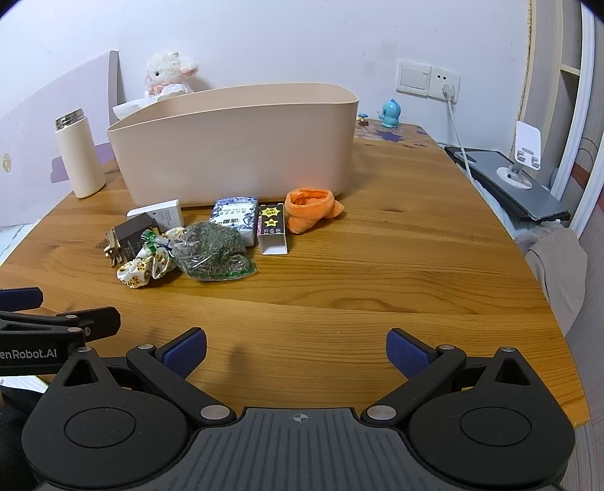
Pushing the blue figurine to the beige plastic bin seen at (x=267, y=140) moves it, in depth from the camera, closer
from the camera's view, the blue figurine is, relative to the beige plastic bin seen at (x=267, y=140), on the right.
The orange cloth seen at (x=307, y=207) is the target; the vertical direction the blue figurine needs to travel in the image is down.
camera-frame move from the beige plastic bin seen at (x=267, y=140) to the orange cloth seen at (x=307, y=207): 3.8 centimeters to the right, 6.4 centimeters down and 1.4 centimeters forward
